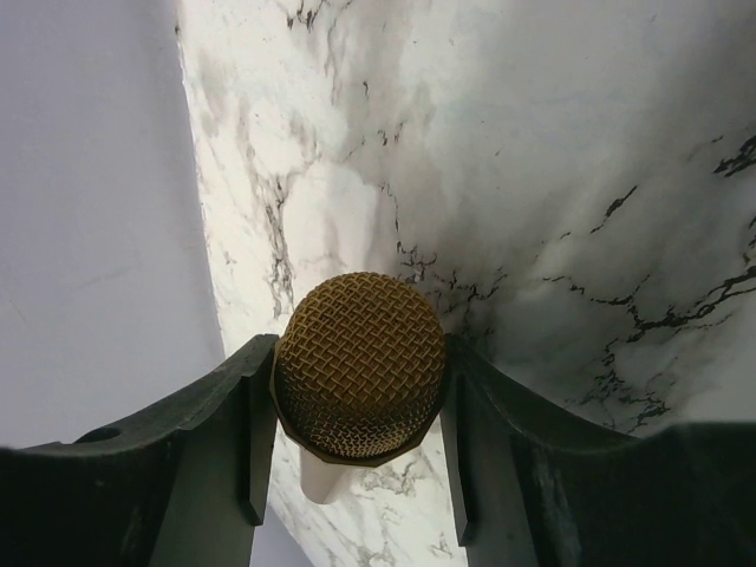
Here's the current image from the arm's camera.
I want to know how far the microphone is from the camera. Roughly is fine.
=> 12 cm
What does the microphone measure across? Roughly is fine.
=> 5 cm
